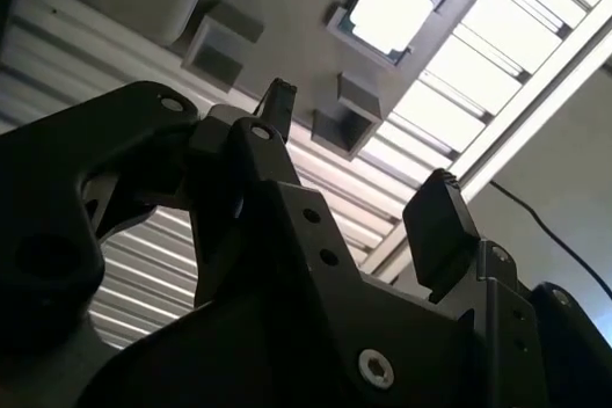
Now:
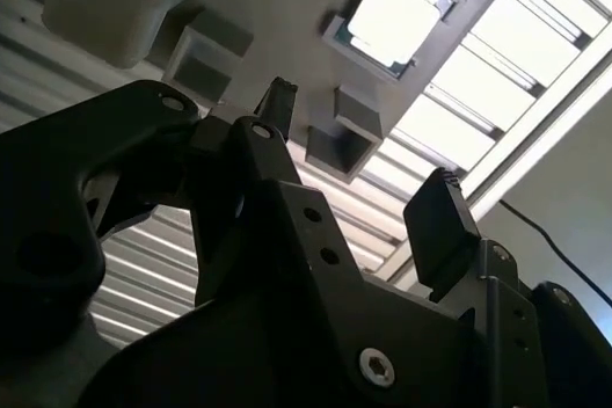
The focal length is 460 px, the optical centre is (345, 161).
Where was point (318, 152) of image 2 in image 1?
[322, 131]
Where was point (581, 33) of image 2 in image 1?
[562, 23]
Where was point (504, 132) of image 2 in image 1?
[494, 116]
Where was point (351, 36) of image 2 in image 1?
[353, 26]
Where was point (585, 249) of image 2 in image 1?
[582, 244]
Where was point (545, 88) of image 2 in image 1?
[530, 75]
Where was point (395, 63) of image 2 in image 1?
[393, 50]
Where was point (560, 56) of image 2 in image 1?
[543, 45]
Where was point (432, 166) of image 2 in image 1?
[428, 148]
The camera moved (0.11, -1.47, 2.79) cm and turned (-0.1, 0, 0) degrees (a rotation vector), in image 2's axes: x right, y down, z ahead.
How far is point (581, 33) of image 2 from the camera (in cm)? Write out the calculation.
Same point in image 1: (562, 23)
Lens distortion: small
Without the rotation = (562, 23) rotated by (0.1, 0, 0) degrees = (562, 22)
Parallax in x = 562 - 581 = -19 px
Pixels from centre = 562 - 345 = 217 px
Depth = (focal length · move right - pixels from centre · move ahead) / parallax = (460 · 0.11 - 217 · 2.79) / (-19) = (50.6 - 605.43) / (-19) = -554.83 / (-19) = 29.2 cm
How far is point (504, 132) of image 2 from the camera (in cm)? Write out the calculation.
Same point in image 1: (494, 116)
Lens distortion: small
Without the rotation = (494, 116) rotated by (0.1, 0, 0) degrees = (494, 115)
Parallax in y = 115 - 132 = -17 px
Pixels from centre = 115 - 161 = -46 px
Depth = (focal length · move down - pixels from centre · move ahead) / parallax = (460 · (-1.47) - (-46) · 2.79) / (-17) = (-676.2 - (-128.34)) / (-17) = -547.86 / (-17) = 32.2 cm
